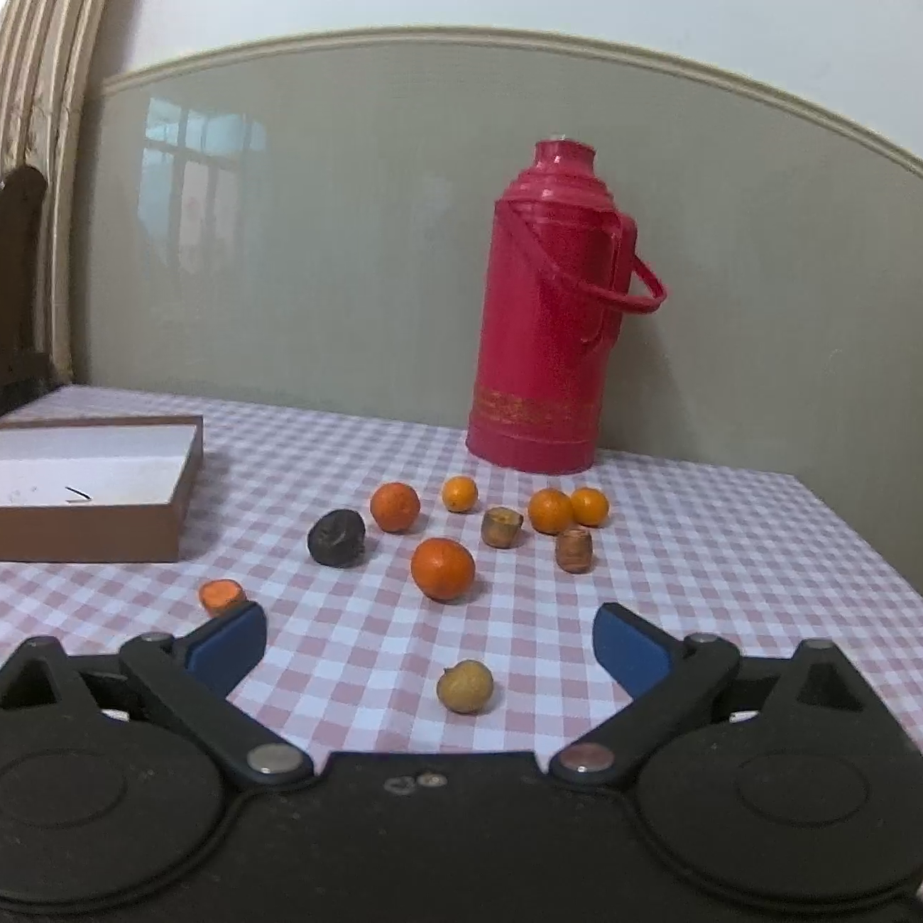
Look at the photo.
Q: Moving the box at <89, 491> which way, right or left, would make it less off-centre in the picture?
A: right
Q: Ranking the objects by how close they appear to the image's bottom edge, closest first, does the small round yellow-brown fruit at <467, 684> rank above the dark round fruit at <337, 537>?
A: yes
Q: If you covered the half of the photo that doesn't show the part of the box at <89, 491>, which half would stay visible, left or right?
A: left
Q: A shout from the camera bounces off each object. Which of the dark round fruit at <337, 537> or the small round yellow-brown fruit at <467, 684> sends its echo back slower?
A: the dark round fruit
